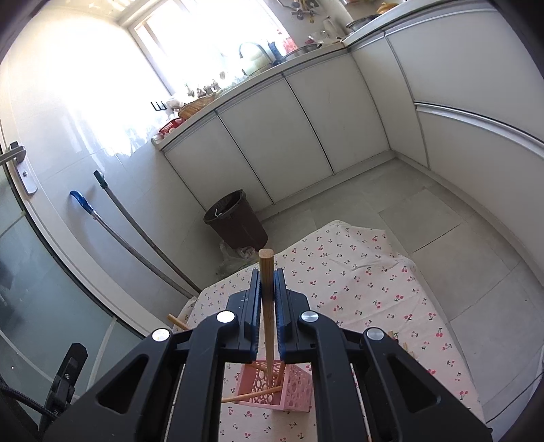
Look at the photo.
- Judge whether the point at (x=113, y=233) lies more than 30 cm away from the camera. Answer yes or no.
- Yes.
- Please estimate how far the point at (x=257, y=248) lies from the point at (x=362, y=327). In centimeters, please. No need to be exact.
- 82 cm.
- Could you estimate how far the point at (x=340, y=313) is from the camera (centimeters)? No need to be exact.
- 34 cm.
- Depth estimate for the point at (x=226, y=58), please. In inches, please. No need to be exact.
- 49 in.
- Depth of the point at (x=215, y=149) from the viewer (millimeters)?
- 1066 mm.
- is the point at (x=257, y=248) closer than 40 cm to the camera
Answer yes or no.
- No.
